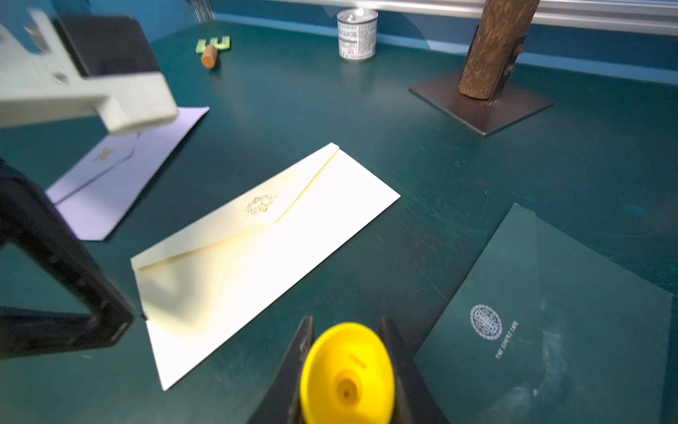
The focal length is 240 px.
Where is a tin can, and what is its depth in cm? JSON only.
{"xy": [356, 21], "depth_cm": 43.7}
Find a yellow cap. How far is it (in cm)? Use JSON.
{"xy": [347, 389], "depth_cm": 6.9}
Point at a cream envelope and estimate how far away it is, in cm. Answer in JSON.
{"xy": [217, 271], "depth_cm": 19.6}
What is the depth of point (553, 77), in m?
0.409
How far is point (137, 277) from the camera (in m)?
0.194
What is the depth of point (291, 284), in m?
0.187
